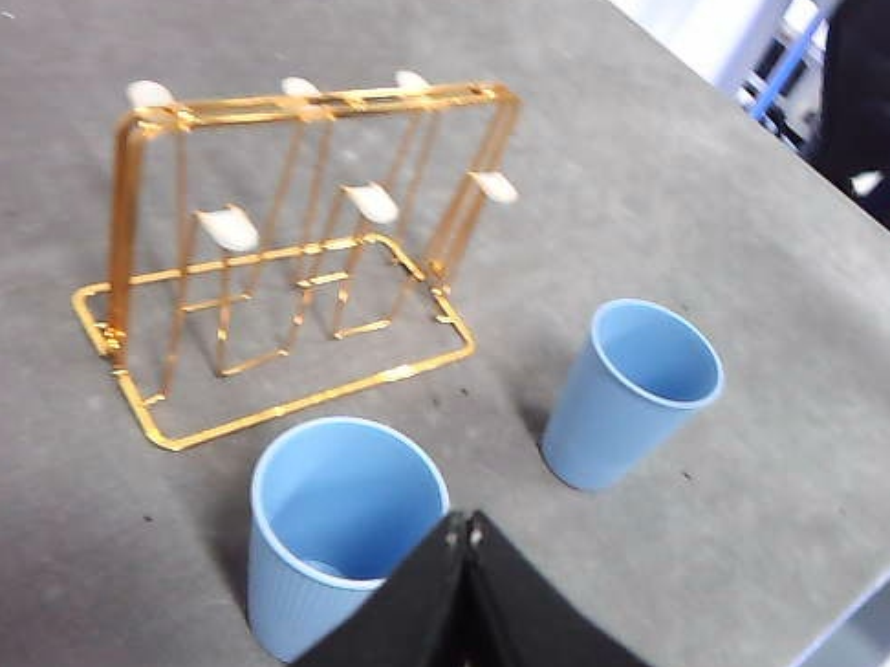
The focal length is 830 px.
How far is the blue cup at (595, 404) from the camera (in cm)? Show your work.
Real span: about 12.3 cm
Edge pixels: (542, 450), (690, 325)
Apparent span = sqrt((690 - 542)^2 + (450 - 325)^2) = 194 px
Distance from the camera = focal length * real span / apparent span = 830 * 12.3 / 194 = 52.6 cm
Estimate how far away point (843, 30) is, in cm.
139.4
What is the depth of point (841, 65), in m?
1.441
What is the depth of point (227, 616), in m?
0.409
